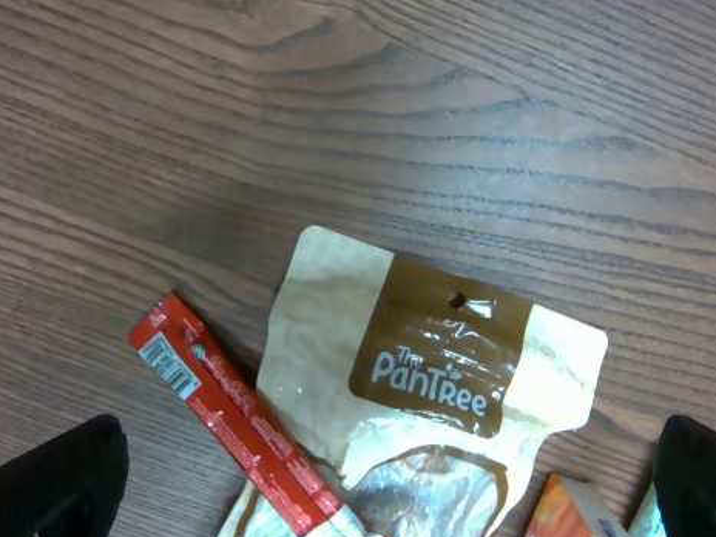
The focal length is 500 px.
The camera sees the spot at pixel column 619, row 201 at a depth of 22.6 cm.
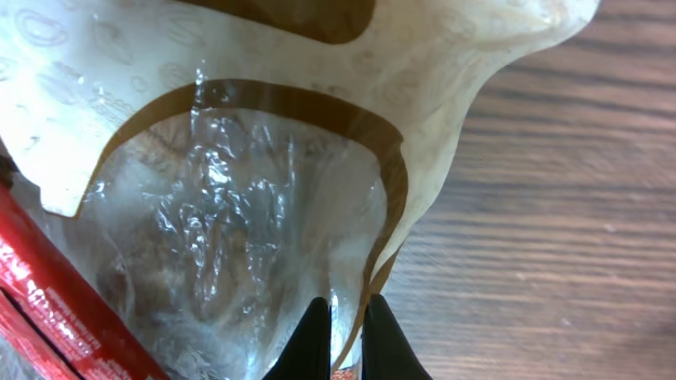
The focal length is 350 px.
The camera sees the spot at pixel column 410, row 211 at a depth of 10.2 cm.
